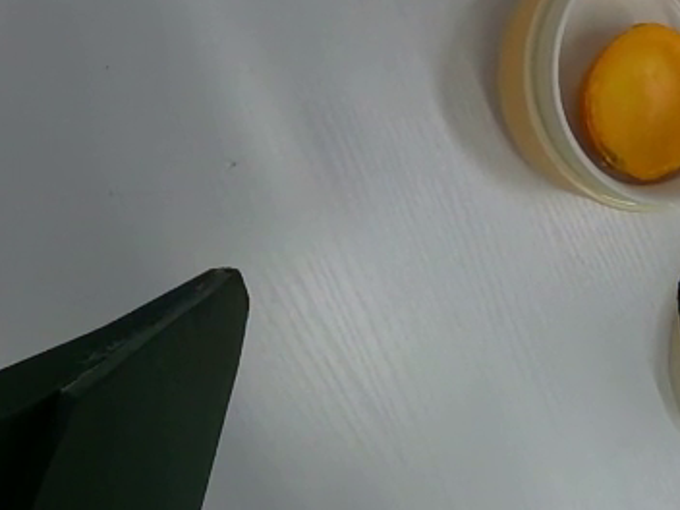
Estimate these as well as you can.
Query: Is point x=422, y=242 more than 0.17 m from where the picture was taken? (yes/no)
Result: Yes
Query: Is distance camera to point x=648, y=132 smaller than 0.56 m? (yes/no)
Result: Yes
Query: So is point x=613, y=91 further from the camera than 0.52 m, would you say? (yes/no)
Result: No
